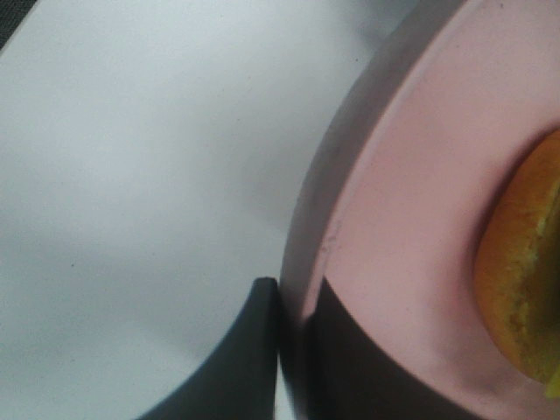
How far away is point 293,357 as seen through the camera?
0.095 m

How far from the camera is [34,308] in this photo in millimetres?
199

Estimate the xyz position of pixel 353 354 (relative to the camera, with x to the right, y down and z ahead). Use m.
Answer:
(0.013, 0.029, 0.078)

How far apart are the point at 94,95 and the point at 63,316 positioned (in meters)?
0.104

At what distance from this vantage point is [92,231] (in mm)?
200

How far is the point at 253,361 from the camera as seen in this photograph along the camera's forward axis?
3.05 inches

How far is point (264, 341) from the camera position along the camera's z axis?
0.084 meters

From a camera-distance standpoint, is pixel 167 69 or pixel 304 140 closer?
pixel 167 69

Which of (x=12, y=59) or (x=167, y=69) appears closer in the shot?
(x=12, y=59)

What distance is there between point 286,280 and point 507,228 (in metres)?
0.097

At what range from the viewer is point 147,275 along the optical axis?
0.221 metres

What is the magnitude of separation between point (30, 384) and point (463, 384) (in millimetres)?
195

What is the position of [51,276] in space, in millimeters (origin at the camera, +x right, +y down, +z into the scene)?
(-103, 37, 198)

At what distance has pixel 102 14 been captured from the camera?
173mm

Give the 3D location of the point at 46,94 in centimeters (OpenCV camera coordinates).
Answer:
(-9.1, -3.9, 17.3)

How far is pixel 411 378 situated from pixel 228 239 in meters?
0.174

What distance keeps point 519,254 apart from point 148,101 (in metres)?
0.158

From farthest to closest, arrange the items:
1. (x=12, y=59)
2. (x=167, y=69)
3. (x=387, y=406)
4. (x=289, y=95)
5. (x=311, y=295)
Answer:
1. (x=289, y=95)
2. (x=167, y=69)
3. (x=12, y=59)
4. (x=311, y=295)
5. (x=387, y=406)

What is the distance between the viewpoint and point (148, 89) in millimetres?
190

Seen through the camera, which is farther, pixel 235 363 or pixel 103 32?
pixel 103 32

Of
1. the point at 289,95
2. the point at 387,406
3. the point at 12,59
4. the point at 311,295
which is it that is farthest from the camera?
the point at 289,95

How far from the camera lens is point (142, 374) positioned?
9.50 inches

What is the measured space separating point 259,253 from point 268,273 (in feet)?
0.053
